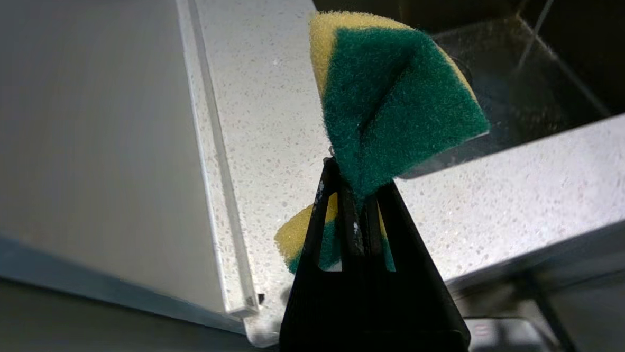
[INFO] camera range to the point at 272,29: 17.9 in
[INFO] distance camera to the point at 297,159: 14.3 in
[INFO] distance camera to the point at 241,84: 16.2 in
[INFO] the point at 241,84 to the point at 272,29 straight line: 4.0 in
